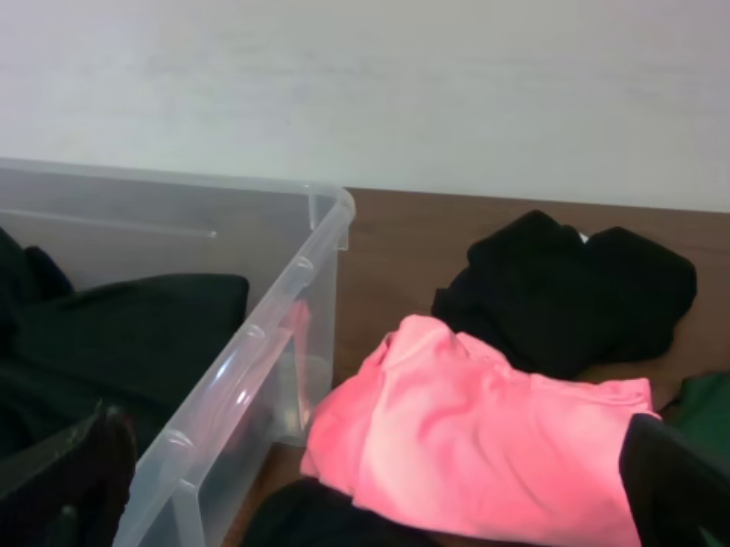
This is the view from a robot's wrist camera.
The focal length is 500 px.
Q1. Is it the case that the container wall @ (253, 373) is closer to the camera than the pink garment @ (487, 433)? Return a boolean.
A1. true

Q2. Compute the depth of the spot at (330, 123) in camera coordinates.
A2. About 59.6 cm.

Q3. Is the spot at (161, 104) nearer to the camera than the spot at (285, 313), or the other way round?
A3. The spot at (285, 313) is nearer.

